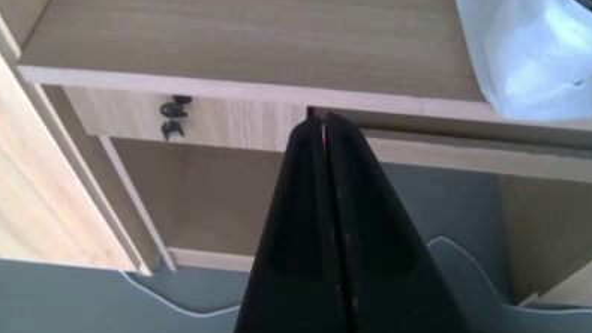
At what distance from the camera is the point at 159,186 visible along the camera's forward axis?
926 mm

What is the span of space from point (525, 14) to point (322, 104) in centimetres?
20.3

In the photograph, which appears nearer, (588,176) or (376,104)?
(376,104)

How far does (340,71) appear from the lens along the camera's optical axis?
0.516m

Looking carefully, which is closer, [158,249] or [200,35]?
[200,35]

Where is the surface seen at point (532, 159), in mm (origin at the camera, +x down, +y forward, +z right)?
(-8, 605, 285)

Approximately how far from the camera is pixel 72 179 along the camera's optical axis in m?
0.713

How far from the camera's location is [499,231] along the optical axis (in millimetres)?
1235

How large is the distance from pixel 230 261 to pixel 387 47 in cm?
68.9

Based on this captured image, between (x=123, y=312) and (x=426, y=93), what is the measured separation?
87.5cm

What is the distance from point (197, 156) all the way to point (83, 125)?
1.641 ft

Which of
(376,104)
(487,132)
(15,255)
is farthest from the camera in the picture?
(15,255)

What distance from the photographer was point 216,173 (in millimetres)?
1139

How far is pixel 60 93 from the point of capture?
597 mm

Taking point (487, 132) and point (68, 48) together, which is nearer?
point (68, 48)

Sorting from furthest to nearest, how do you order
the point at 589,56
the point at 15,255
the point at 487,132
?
the point at 15,255 → the point at 487,132 → the point at 589,56

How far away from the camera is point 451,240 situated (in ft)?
4.022

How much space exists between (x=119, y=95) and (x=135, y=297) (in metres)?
0.685

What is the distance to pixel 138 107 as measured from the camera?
573mm

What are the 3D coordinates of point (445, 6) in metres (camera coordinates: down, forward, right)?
(-0.188, 0.579, 0.175)

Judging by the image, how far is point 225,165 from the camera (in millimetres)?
1151

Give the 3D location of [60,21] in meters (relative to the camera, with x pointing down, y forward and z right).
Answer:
(-0.164, 0.541, -0.268)

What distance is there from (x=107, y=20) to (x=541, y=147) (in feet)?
1.742
